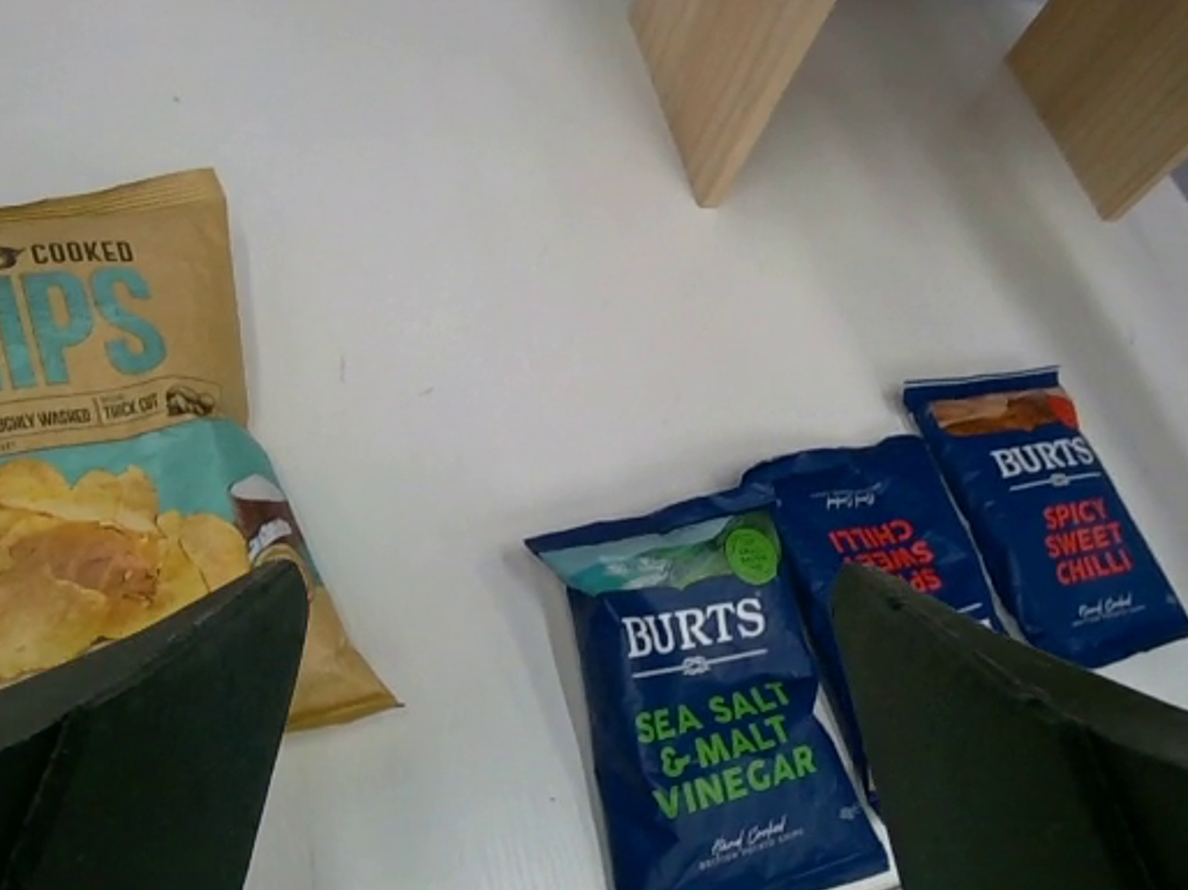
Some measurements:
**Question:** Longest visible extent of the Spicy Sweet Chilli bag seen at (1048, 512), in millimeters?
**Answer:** 192 millimeters or so.

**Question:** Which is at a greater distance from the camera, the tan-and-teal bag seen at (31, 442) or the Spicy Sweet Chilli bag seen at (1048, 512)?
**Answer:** The farther one is the Spicy Sweet Chilli bag.

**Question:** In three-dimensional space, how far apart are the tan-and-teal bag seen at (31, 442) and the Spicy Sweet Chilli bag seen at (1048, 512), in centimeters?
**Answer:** 52.8 centimeters or so.

